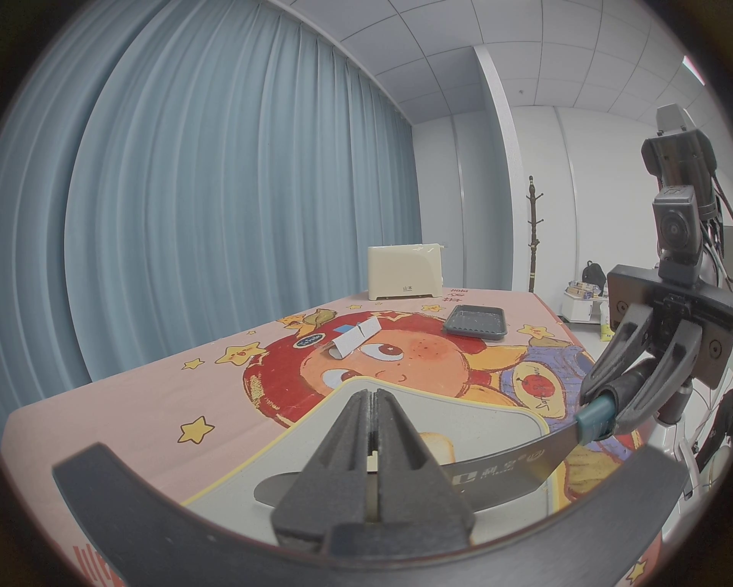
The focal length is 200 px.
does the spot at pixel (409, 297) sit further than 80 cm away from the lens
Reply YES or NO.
NO.
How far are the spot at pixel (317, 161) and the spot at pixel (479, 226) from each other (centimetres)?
About 215.9 cm.
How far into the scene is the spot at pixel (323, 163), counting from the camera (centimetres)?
About 115.5 cm.
